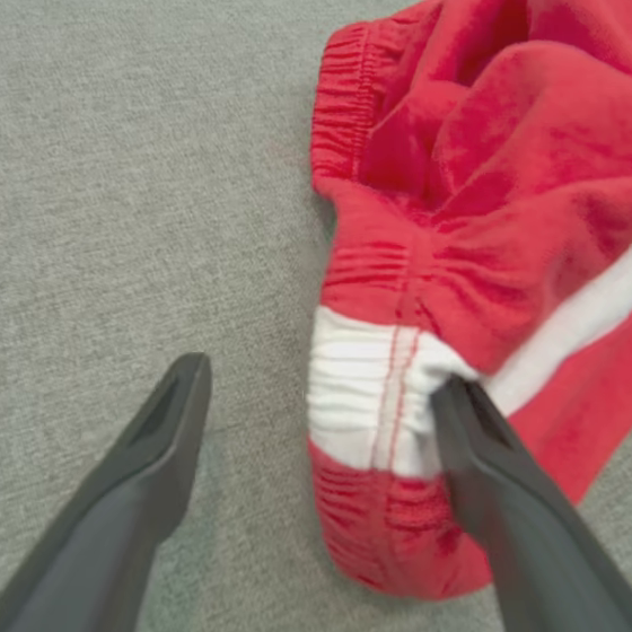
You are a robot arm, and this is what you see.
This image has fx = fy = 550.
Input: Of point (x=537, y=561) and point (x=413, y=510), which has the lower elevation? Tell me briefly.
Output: The one that's lower is point (x=413, y=510).
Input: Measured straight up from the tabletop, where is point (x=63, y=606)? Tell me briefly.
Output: Measured up from the tabletop, point (x=63, y=606) is at 4.7 cm.
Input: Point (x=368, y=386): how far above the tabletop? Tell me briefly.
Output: Measured up from the tabletop, point (x=368, y=386) is at 4.2 cm.
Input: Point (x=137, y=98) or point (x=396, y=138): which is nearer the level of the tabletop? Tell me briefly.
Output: The one that's lower is point (x=137, y=98).
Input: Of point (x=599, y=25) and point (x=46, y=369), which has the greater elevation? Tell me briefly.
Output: Of point (x=599, y=25) and point (x=46, y=369), point (x=599, y=25) is higher.
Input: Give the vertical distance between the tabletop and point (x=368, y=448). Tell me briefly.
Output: Relative to the tabletop, the height of point (x=368, y=448) is 3.8 cm.
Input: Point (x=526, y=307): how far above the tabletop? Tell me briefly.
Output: Measured up from the tabletop, point (x=526, y=307) is at 5.3 cm.
